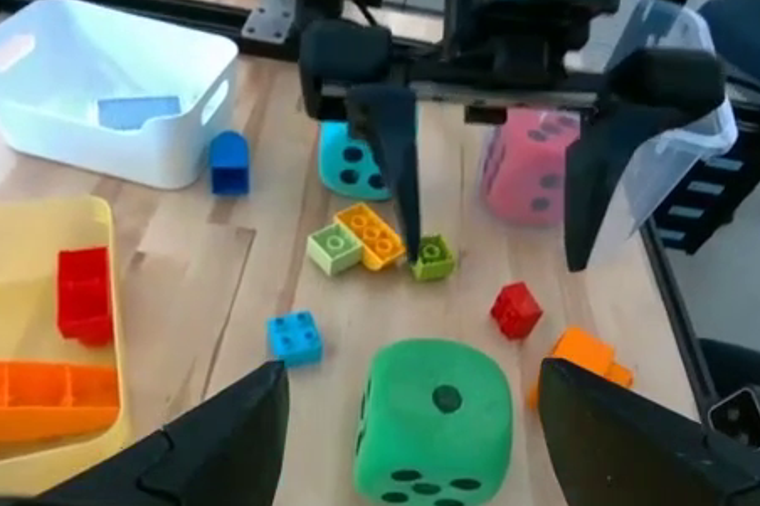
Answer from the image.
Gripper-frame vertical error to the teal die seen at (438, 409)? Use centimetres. You'd move 10.9 cm down.
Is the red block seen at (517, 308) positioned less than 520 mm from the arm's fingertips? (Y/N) Y
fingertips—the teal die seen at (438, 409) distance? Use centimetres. My estimate: 19.4 cm.
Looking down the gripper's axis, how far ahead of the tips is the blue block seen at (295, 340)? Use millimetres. 248 mm along the approach axis.
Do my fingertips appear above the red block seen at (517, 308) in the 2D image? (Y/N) N.
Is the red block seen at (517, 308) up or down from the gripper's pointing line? Move the gripper down.
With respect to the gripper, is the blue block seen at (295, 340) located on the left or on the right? Confirmed: left.
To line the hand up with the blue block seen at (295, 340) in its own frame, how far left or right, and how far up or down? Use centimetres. It's 6.3 cm left and 11.0 cm down.
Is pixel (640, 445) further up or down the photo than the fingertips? In the photo, pixel (640, 445) appears further down.
